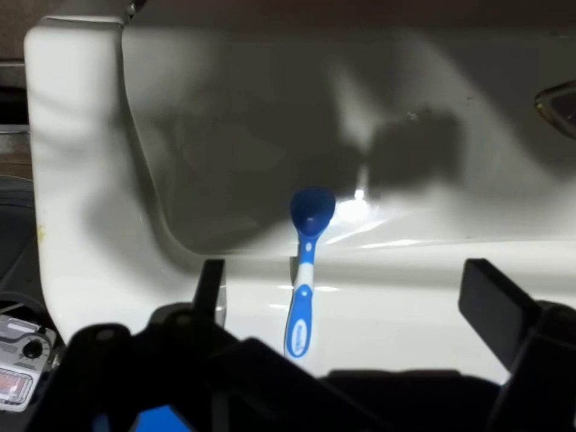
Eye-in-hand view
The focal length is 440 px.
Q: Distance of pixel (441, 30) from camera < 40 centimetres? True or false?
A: true
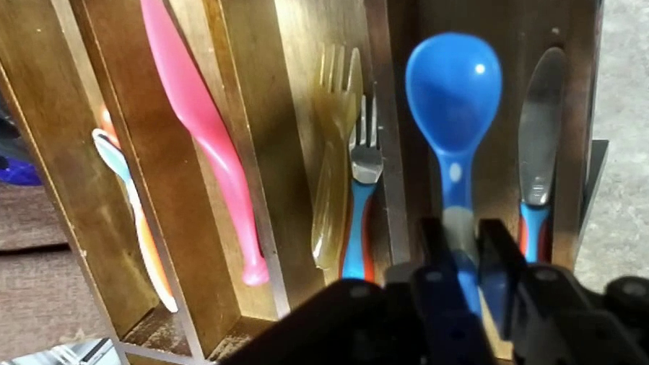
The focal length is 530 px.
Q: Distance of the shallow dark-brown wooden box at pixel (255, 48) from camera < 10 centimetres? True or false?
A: false
